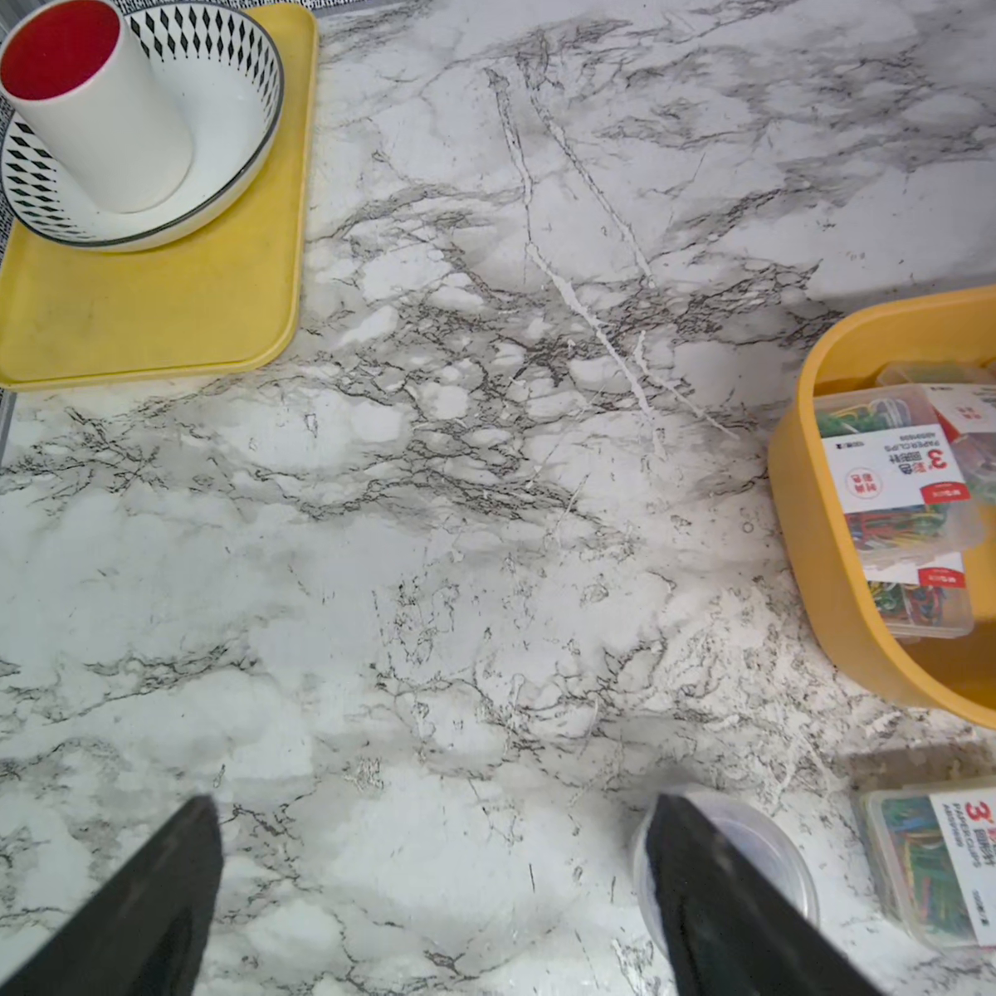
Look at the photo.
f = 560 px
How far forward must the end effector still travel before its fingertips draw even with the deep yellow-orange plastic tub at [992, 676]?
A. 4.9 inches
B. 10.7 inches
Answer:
A
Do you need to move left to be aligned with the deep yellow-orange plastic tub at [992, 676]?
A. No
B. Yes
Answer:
A
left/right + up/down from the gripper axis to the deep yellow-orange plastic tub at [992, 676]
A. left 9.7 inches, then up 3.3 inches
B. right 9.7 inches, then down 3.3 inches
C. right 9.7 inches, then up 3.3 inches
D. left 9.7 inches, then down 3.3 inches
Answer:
B
